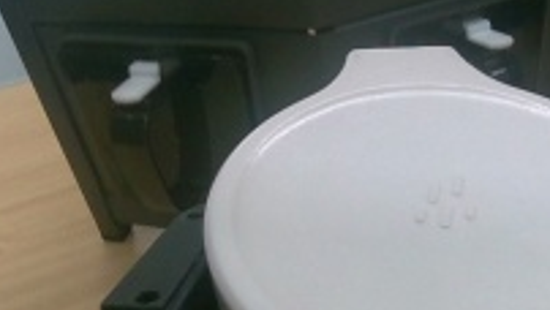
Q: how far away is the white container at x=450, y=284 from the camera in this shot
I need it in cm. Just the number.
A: 5.8
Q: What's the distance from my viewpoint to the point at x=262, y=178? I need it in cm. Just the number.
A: 7.5
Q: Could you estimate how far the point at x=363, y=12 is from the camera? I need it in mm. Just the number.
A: 226
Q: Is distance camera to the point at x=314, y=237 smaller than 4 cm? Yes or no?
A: no
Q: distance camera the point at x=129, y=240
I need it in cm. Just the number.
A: 33.6
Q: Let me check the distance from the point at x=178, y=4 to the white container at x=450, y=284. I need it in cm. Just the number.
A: 19.9
